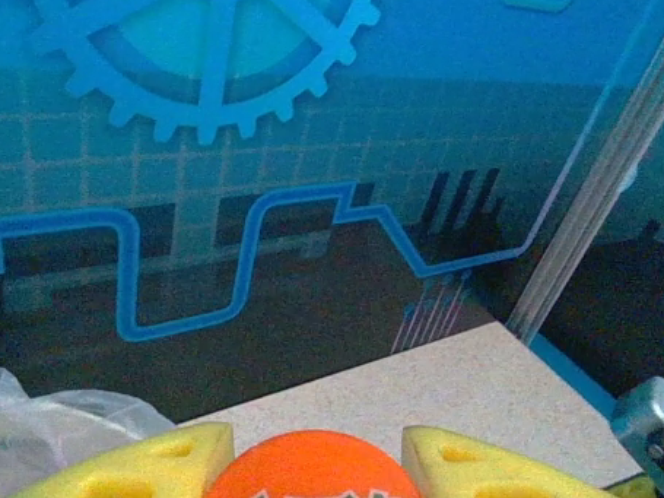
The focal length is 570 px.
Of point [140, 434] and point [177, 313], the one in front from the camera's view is point [140, 434].
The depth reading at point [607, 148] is 0.796m.
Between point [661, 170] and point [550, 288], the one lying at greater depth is point [550, 288].
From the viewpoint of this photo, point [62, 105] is 0.370m away.
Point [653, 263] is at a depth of 0.796m.
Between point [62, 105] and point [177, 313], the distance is 0.231m.
